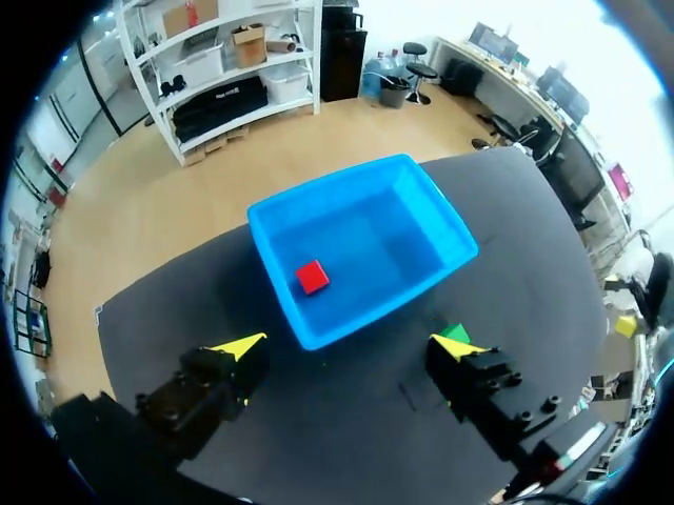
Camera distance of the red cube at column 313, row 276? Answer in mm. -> 244 mm
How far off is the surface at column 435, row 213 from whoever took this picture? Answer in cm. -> 27.6 cm
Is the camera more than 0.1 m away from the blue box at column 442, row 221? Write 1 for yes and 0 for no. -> 1
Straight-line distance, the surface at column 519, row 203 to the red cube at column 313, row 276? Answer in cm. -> 46.4 cm
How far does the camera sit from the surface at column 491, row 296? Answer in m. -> 0.290 m
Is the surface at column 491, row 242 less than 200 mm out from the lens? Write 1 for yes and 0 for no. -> 0
